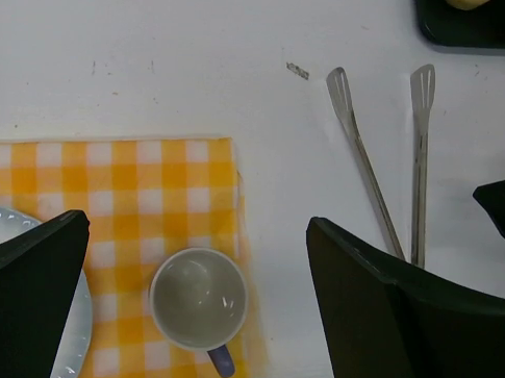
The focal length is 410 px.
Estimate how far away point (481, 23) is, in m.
0.553
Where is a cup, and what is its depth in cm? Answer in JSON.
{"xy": [198, 293], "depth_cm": 39.1}
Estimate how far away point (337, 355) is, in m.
0.117
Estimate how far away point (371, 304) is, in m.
0.093
